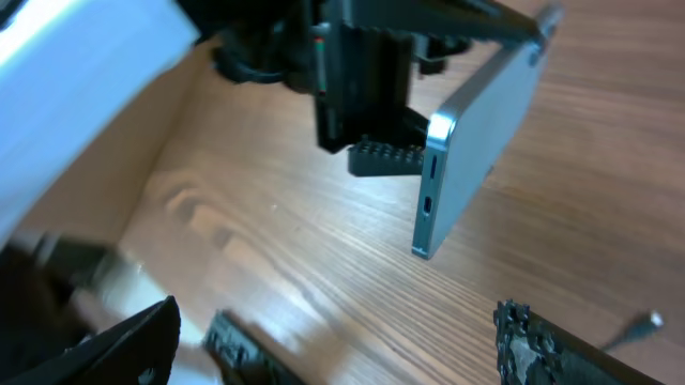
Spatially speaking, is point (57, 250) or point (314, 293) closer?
point (314, 293)

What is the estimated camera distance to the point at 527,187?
42.0 centimetres

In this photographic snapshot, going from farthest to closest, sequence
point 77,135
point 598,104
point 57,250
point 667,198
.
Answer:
1. point 57,250
2. point 598,104
3. point 667,198
4. point 77,135

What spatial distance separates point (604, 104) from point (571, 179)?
0.320ft

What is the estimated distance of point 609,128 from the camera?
0.394m

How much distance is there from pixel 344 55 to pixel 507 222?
1.092 feet

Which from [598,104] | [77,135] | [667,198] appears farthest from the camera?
[598,104]

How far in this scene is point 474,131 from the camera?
123 millimetres

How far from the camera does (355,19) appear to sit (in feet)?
0.518

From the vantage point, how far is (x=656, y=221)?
1.157 feet

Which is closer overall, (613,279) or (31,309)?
(31,309)

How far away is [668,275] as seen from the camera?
1.109 ft

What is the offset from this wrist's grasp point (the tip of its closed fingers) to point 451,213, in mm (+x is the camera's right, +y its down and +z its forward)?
(45, -26, 43)

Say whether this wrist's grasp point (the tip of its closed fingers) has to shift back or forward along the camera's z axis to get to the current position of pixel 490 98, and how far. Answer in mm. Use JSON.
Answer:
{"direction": "forward", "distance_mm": 32}

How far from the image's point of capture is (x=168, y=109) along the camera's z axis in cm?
81.1

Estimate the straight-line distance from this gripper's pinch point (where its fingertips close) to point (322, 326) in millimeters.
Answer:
442

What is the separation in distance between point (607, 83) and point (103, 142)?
875 millimetres

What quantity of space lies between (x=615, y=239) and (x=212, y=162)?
0.671 metres

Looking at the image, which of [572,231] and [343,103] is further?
[572,231]

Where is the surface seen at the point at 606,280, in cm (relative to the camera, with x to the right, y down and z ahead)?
(28.0, 9.3, 36.0)

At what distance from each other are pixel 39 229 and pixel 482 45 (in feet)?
2.892

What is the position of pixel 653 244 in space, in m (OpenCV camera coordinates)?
(0.320, 0.054, 0.349)

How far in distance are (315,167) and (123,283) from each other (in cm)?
53.8

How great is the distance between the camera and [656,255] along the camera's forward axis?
0.346 m

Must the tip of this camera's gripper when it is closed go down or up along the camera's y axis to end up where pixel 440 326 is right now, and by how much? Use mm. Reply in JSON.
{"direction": "down", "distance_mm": 132}

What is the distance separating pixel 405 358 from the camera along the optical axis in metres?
0.437

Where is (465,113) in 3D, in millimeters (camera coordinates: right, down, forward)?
(39, -24, 108)
